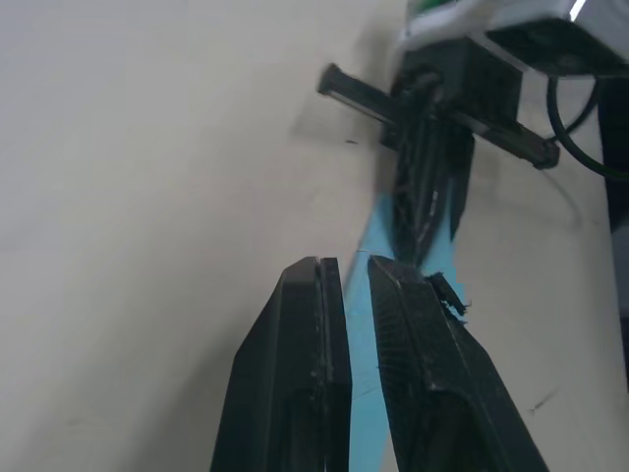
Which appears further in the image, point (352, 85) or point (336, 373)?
point (352, 85)

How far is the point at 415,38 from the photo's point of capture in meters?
0.182

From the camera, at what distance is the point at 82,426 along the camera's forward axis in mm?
126

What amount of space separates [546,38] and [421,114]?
5.7 centimetres

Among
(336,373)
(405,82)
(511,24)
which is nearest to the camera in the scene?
(336,373)

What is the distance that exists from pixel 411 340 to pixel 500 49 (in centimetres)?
14.0

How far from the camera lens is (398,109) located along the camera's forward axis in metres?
0.188

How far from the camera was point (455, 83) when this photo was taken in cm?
15.9

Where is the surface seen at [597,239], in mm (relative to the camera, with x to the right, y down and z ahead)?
(172, 3, 233)

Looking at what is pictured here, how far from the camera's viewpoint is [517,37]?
0.450 feet

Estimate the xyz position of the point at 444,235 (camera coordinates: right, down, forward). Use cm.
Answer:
(6.0, 0.0, 18.0)

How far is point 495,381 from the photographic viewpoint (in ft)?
0.201

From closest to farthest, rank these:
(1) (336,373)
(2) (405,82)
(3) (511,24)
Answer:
(1) (336,373)
(3) (511,24)
(2) (405,82)

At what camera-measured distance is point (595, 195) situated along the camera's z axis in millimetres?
254

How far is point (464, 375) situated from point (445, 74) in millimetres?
140

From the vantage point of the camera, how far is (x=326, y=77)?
0.178 metres

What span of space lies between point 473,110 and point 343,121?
8.5 cm

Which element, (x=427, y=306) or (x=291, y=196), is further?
(x=291, y=196)

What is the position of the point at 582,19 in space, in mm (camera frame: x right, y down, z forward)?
(82, -66, 117)

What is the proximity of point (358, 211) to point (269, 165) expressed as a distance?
0.169ft

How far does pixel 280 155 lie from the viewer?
0.205 m

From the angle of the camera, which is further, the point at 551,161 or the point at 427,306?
the point at 551,161

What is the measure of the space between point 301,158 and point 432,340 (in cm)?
15.7
